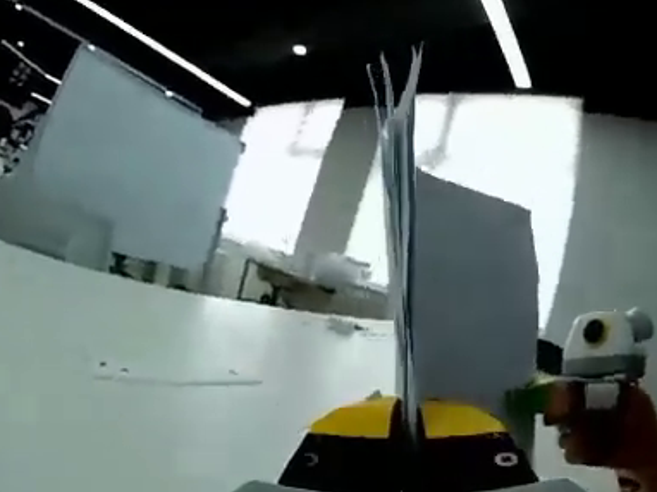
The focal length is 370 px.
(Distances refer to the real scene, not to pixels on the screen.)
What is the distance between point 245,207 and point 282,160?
711 mm

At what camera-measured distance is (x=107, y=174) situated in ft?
3.52

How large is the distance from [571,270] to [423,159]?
152.3cm

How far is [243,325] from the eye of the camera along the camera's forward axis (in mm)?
925

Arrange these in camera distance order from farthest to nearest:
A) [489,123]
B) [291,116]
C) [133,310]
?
[291,116]
[489,123]
[133,310]

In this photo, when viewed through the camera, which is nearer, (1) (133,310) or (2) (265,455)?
(2) (265,455)

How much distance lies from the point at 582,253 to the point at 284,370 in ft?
7.13

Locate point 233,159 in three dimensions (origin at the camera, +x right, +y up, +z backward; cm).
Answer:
(-42.8, 37.0, -152.7)

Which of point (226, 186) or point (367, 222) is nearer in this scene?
point (226, 186)

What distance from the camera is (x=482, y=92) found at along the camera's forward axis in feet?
8.90

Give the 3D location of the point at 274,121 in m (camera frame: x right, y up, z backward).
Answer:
(-0.726, 1.551, -4.383)

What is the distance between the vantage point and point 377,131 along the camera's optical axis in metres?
3.27

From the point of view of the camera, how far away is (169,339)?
2.028 feet

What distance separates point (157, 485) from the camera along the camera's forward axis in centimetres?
23.1

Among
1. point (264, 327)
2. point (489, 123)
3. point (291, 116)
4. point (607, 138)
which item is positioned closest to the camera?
point (264, 327)

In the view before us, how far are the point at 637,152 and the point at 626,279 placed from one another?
0.94 meters

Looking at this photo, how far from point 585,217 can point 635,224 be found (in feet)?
1.22

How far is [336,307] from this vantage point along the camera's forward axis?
8.518 feet

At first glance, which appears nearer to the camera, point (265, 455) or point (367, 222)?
point (265, 455)

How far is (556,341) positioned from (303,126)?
334.4cm

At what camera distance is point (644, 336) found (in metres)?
0.24

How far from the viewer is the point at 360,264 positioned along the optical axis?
2635 millimetres

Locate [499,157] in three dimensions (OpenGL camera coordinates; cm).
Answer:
(129.1, 68.0, -249.2)
